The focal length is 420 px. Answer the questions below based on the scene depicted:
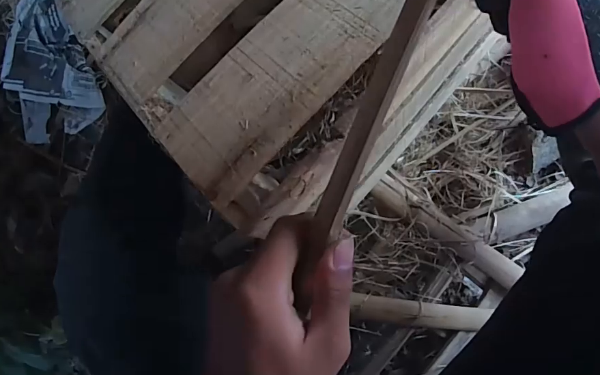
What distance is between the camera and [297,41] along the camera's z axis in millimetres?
316

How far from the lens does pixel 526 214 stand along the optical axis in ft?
2.074

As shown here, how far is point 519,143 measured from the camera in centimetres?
68.5

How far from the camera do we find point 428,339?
68.4cm

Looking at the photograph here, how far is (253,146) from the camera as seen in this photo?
30.8cm

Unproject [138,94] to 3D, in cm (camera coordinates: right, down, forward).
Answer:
(-14.4, -7.5, 34.2)

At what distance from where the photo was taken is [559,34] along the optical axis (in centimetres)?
15.7

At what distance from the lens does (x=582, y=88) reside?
6.63 inches

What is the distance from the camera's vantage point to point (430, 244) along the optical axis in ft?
2.031

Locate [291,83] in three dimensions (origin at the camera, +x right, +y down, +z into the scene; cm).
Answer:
(-0.7, -7.8, 31.0)

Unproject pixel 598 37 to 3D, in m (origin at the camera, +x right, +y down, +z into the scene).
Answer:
(0.145, -0.068, 0.156)

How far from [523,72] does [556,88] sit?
0.072ft

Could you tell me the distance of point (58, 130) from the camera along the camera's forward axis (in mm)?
792
